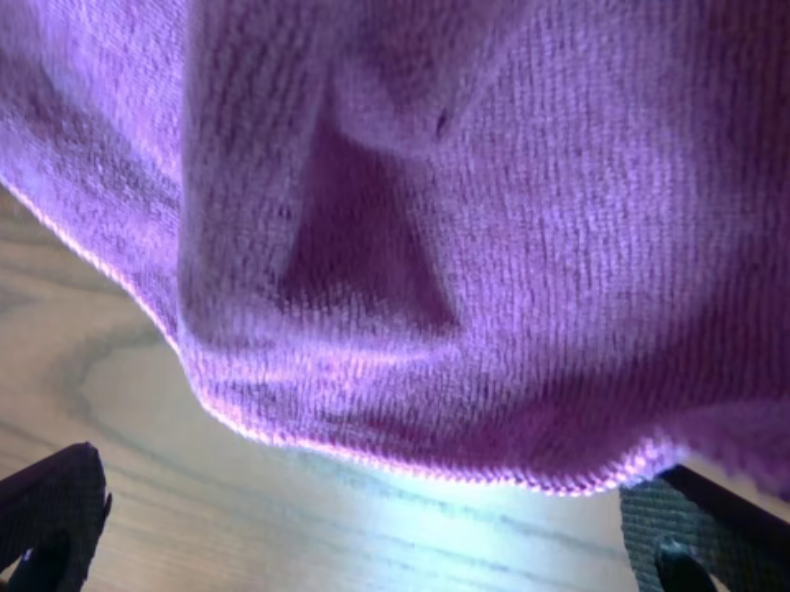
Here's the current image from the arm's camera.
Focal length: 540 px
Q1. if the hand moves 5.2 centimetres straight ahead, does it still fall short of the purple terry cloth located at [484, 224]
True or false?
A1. false

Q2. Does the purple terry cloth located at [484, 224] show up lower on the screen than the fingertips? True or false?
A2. false

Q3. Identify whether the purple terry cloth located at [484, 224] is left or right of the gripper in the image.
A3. right

